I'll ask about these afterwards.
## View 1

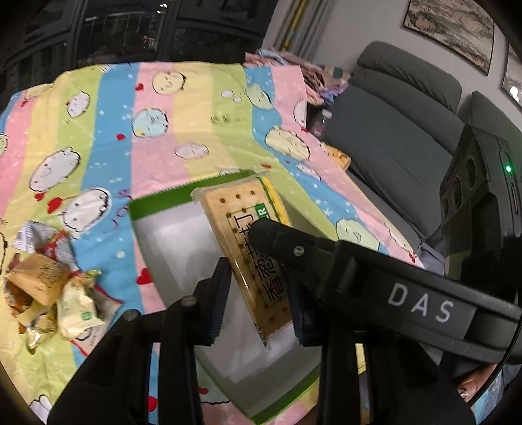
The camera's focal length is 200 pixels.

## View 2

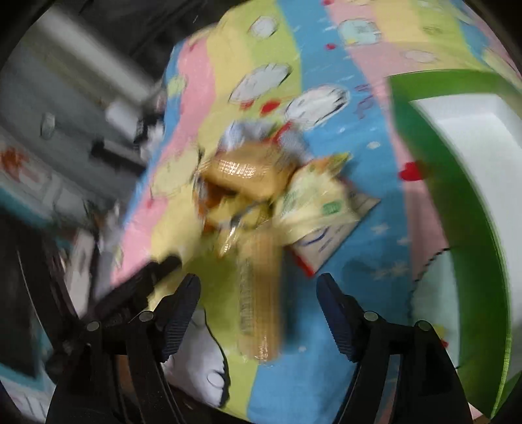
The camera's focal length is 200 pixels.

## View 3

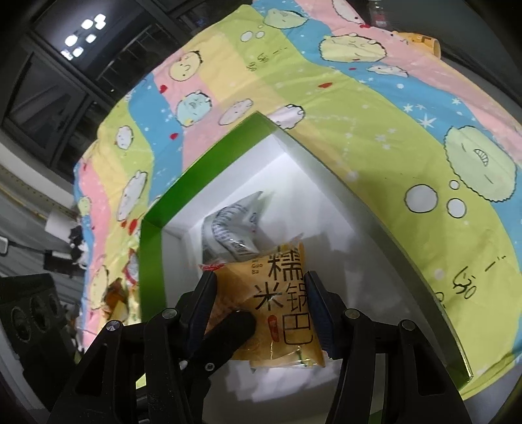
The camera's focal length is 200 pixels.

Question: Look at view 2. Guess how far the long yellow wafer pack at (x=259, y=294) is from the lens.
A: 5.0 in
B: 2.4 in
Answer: A

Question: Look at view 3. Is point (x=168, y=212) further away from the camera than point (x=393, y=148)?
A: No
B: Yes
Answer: B

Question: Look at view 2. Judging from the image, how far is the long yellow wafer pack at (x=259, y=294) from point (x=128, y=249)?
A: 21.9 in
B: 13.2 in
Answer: B

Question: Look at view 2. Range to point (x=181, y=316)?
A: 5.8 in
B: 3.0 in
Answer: B

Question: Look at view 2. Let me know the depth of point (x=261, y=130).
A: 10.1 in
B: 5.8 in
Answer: A

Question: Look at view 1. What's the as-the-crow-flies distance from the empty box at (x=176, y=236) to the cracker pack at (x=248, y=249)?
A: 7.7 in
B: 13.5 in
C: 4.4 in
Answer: A

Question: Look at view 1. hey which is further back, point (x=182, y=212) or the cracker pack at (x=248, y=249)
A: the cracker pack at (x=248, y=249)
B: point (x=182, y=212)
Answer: B

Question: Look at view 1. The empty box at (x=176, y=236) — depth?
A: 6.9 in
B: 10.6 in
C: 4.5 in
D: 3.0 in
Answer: B

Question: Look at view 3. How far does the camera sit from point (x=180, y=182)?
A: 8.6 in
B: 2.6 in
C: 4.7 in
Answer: A

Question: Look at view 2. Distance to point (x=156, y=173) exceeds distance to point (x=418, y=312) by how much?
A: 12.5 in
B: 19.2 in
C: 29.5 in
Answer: A

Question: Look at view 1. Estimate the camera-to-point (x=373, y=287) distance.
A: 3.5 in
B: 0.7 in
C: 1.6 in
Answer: C

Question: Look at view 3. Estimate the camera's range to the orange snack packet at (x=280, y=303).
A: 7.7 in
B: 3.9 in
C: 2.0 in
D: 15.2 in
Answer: B

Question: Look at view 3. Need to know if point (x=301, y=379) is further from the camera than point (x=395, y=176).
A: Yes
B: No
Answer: B

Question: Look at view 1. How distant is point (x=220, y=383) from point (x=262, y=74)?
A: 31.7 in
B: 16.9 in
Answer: A

